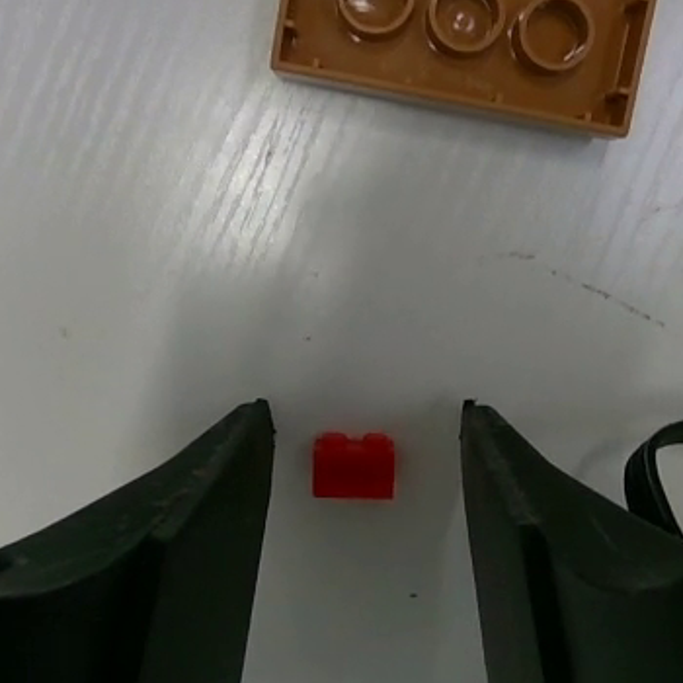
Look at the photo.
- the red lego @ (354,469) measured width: 0.6 inches.
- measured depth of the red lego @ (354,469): 5.9 inches.
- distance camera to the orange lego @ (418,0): 5.2 inches.
